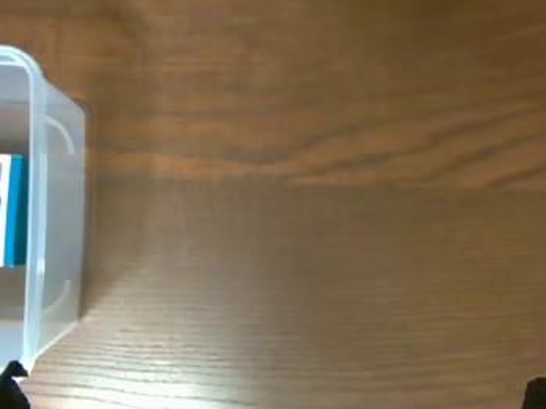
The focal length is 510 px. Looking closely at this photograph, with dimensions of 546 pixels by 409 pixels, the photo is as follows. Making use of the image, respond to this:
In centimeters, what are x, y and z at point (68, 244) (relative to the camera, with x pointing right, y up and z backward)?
(-14.3, -2.8, -35.5)

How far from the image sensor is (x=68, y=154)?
13.78 inches

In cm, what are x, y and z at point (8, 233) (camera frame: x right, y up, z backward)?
(-18.1, -2.0, -34.6)

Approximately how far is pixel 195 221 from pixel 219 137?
0.063 meters

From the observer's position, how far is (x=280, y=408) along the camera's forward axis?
366 millimetres

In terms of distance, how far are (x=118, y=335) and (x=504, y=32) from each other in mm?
355

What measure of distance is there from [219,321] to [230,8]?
0.743ft

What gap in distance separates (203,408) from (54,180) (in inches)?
7.58

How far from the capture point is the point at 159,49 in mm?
375

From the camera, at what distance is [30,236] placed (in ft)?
0.892

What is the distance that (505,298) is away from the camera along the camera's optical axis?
36.6 centimetres

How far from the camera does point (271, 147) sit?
37.2cm

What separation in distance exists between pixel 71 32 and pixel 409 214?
0.279 meters

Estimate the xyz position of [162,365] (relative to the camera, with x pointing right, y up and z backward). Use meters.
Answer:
(-0.081, -0.119, -0.368)

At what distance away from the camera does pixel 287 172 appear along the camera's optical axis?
1.218ft

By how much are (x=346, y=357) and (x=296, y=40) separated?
233 mm

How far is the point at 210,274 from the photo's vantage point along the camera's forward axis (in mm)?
370

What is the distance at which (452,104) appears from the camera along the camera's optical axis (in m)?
0.371
